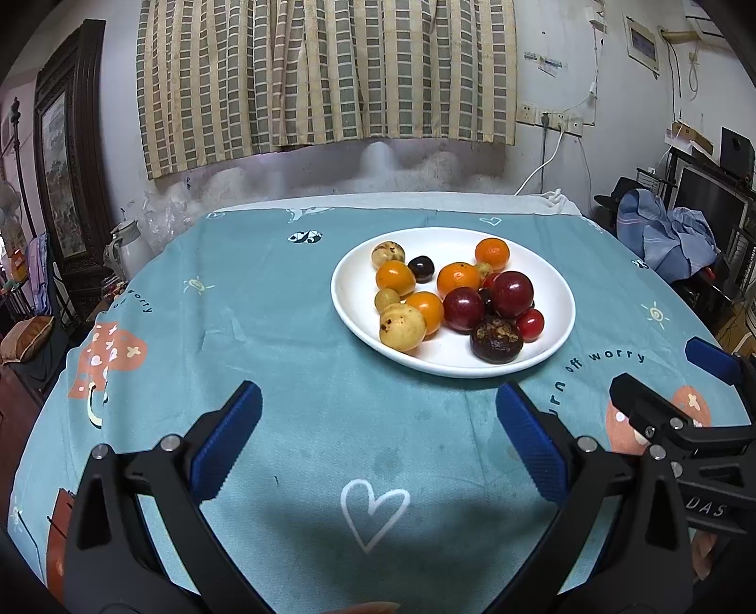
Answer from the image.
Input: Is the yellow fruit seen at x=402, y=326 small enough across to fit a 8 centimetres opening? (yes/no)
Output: Yes
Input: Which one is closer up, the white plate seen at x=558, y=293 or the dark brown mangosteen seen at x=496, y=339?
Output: Pretty sure it's the dark brown mangosteen.
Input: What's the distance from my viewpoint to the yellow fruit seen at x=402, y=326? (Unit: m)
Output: Roughly 0.208 metres.
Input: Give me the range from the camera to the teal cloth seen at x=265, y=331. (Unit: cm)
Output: I'd say 27.5 centimetres.
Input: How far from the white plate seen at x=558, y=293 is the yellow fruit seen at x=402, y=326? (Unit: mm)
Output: Straight line: 193 millimetres.
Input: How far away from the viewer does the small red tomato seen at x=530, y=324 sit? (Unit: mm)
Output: 234 millimetres, roughly.
